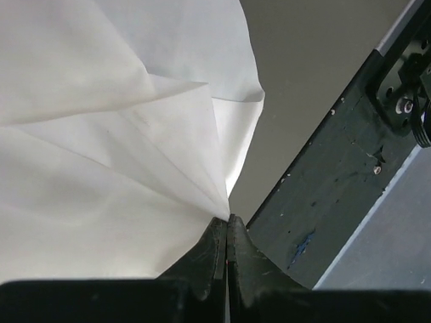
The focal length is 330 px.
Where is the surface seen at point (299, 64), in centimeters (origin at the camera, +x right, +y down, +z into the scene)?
(4.7, -5.4, 18.6)

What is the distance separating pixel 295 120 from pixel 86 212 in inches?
5.04

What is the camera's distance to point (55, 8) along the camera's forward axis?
11.9 cm

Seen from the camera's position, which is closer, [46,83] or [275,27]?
[46,83]

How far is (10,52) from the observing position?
117 mm

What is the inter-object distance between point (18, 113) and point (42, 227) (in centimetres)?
5.1

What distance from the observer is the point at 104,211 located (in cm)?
15.8

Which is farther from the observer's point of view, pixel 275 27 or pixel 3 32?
pixel 275 27

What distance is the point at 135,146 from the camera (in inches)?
5.94

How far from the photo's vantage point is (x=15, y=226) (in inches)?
5.57

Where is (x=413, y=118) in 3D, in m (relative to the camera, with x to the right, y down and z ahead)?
(0.140, -0.030, 0.230)

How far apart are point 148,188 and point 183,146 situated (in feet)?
0.09

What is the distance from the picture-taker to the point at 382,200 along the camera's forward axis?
291mm

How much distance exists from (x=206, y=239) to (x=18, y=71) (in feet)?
0.29

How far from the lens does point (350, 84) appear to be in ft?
0.71

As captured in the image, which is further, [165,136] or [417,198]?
[417,198]

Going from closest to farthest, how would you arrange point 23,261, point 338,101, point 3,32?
point 3,32 → point 23,261 → point 338,101

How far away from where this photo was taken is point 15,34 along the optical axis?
116 mm

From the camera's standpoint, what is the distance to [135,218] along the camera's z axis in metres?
0.17

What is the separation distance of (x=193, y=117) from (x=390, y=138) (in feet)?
0.58

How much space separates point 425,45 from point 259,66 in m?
0.14

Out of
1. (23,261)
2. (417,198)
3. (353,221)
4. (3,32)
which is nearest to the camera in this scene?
(3,32)

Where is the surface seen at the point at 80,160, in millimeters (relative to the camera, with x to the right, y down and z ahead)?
(-58, 0, 144)
